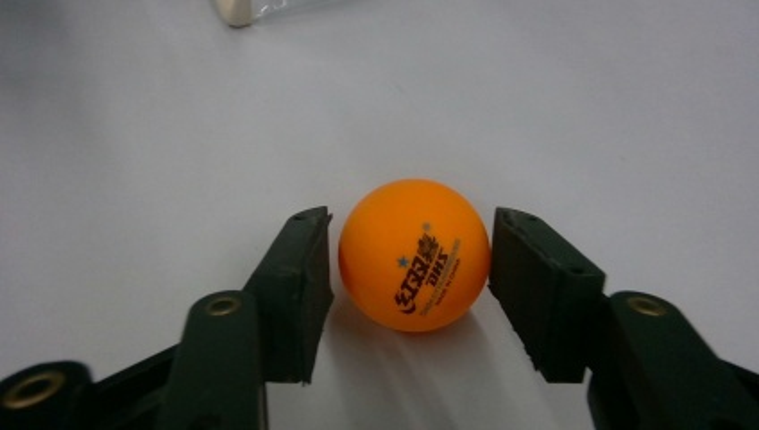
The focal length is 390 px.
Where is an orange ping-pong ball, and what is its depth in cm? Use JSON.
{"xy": [412, 257], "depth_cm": 8.1}
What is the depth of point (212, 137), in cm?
14.0
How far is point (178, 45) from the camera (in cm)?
15.9
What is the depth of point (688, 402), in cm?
4.7
